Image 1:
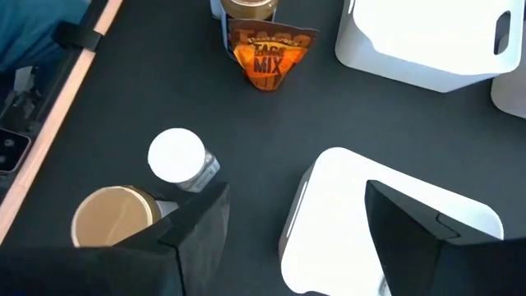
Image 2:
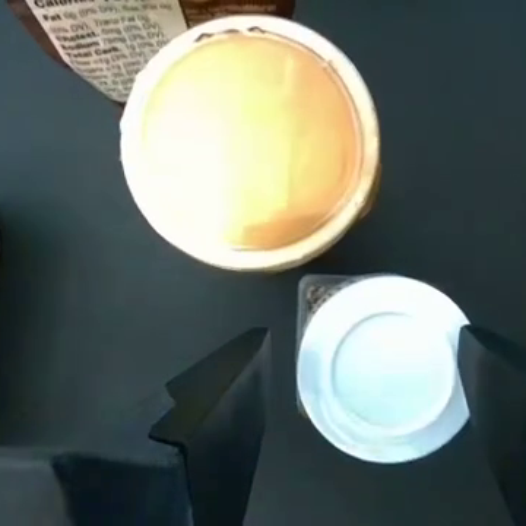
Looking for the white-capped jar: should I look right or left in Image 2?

right

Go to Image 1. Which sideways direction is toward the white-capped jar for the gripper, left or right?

left

